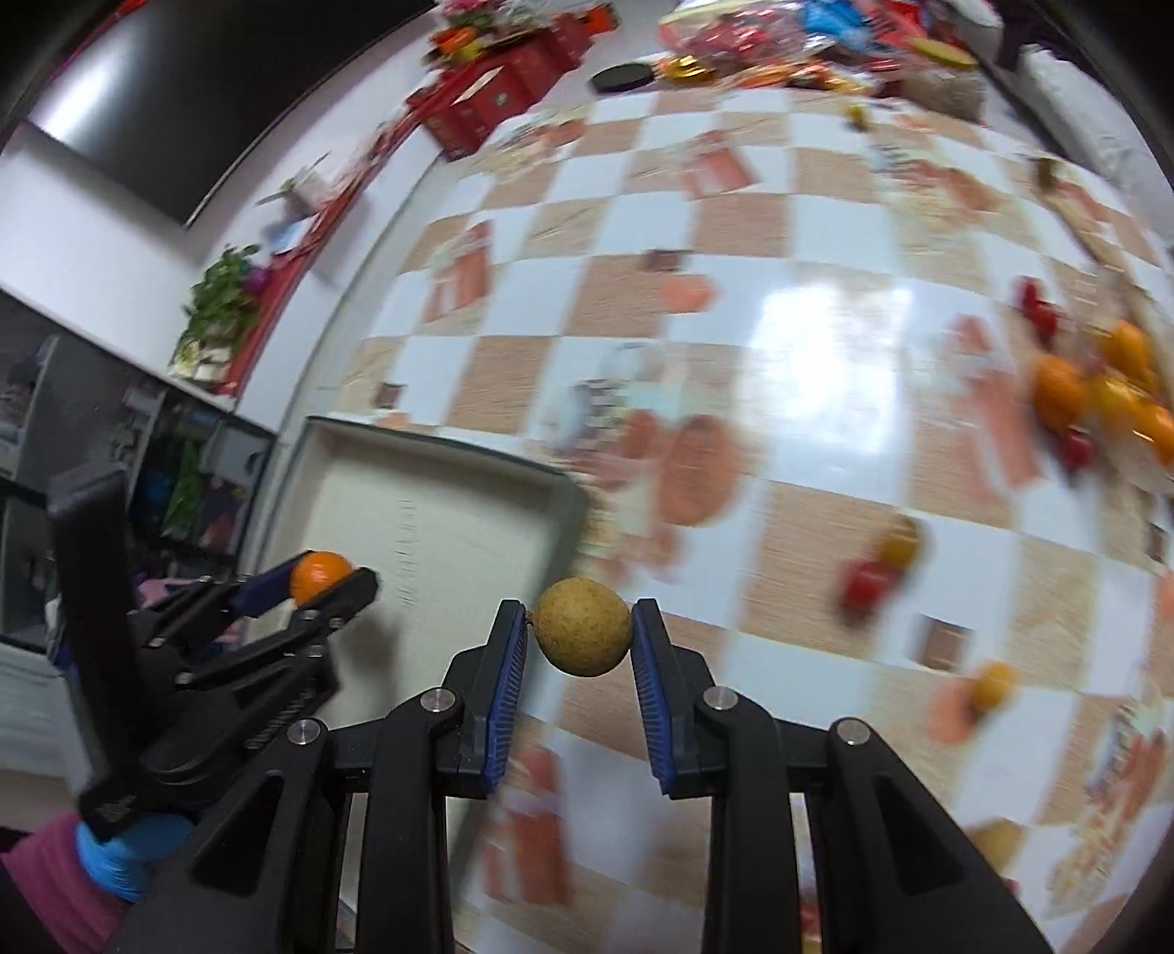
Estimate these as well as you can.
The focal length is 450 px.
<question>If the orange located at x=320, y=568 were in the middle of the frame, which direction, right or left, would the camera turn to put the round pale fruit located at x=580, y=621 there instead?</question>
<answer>right</answer>
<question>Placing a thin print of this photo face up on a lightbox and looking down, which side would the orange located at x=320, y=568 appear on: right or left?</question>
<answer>left</answer>
